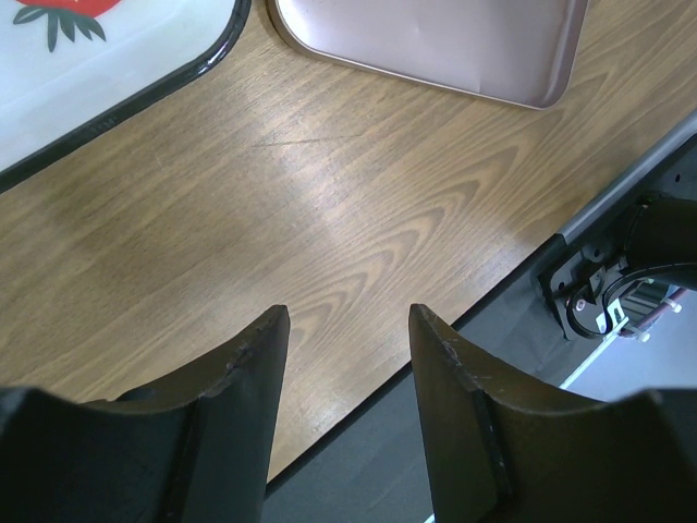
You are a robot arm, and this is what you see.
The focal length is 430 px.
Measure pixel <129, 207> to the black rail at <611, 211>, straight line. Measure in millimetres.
Close to 318 mm.
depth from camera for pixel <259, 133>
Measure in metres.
Maybe 0.196 m.
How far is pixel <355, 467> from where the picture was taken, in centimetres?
27.4 cm, roughly.
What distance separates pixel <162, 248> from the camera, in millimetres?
191 mm from the camera.
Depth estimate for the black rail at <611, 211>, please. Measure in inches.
The camera is 12.4 in from the black rail at <611, 211>.
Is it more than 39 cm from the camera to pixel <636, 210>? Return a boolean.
false
